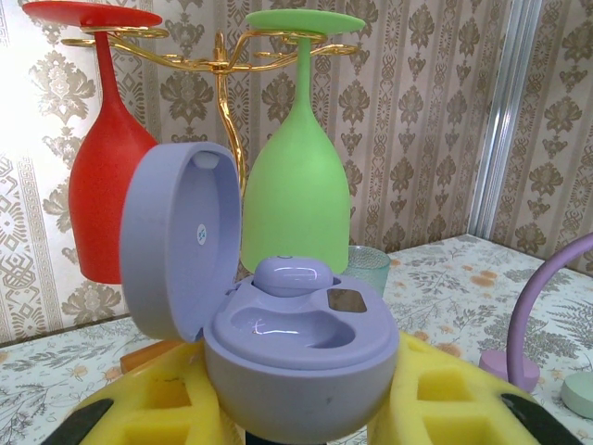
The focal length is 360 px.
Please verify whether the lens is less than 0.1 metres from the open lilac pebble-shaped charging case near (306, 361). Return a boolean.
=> True
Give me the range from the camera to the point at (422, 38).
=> Around 65.5 centimetres.
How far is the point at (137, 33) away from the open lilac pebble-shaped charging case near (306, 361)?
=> Around 23.5 centimetres.
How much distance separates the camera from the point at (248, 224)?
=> Around 25.5 centimetres.
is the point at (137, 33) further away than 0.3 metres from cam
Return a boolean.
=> False
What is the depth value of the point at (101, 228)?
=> Around 23.3 centimetres.
